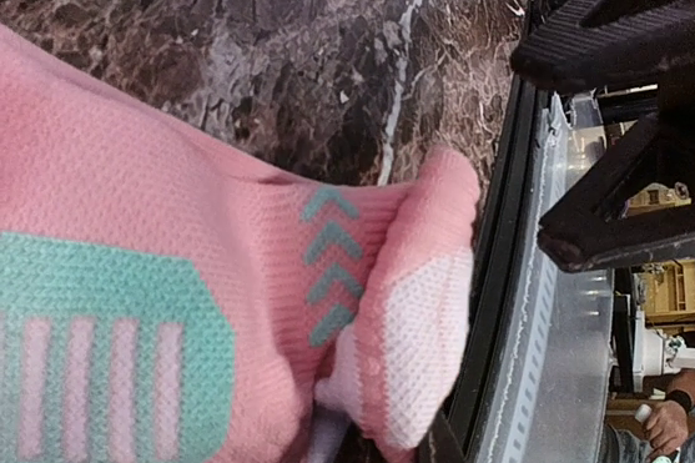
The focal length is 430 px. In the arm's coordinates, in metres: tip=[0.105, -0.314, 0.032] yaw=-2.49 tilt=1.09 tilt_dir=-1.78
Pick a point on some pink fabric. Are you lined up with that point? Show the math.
Pink fabric: pixel (101, 169)
Spot straight below the gripper: (321, 408)
Error right in the picture ~ -0.064 m
Error up in the picture ~ 0.049 m
Picture right, in the arm's axes = (cos(yaw), sin(yaw)) = (cos(-2.49), sin(-2.49)) = (-0.795, -0.606)
Picture up, in the arm's axes = (-sin(yaw), cos(yaw)) = (0.606, -0.795)
Move = error right * picture right + error up * picture up = -0.064 * (-0.795, -0.606) + 0.049 * (0.606, -0.795) = (0.081, 0.000) m
Goal = tip + move = (0.105, -0.314) + (0.081, 0.000) = (0.186, -0.314) m
Distance to move = sqrt(0.081**2 + 0.000**2) = 0.081 m
Lined up (within 0.02 m)? 0.081 >= 0.02, so no
